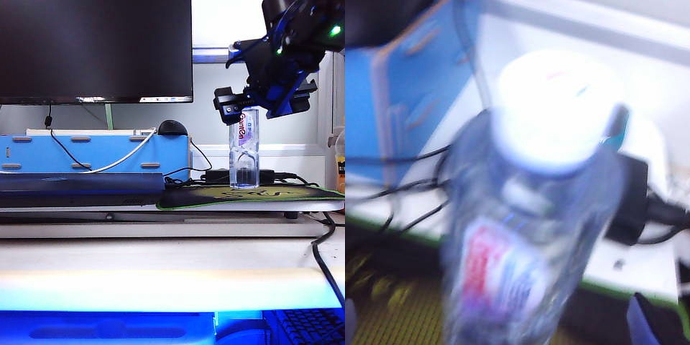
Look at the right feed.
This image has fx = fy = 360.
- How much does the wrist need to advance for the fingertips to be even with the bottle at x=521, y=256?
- 0.015 m.
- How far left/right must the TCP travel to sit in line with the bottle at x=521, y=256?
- Right: 0.007 m.
